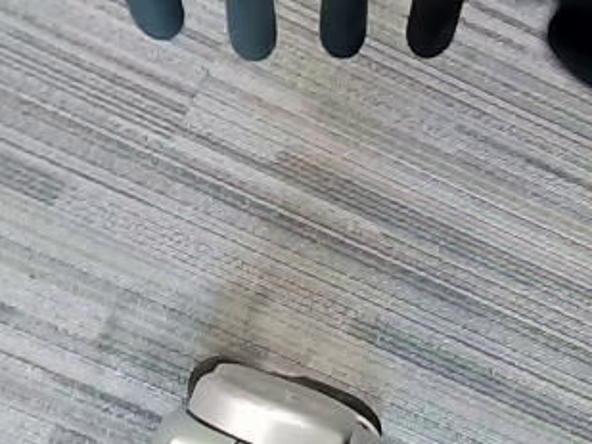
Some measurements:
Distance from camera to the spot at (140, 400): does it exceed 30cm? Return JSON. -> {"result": true}
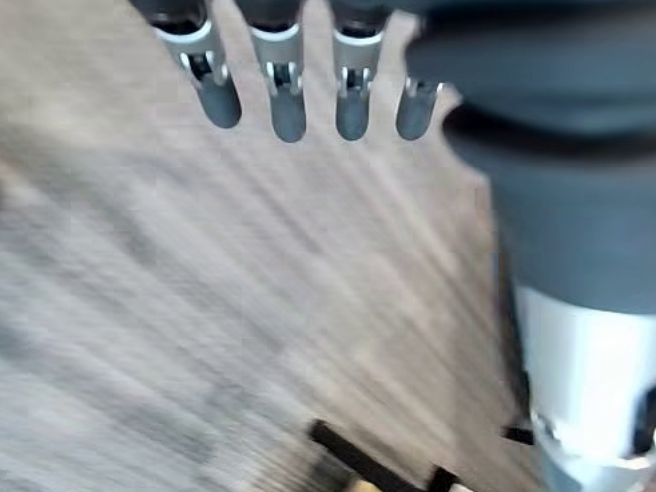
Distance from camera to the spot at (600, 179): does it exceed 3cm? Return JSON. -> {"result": true}
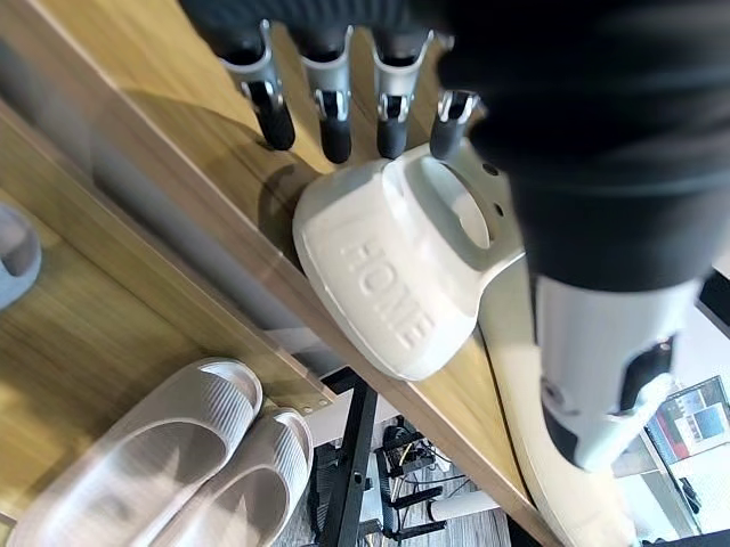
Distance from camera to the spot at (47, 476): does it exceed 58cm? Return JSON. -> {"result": false}
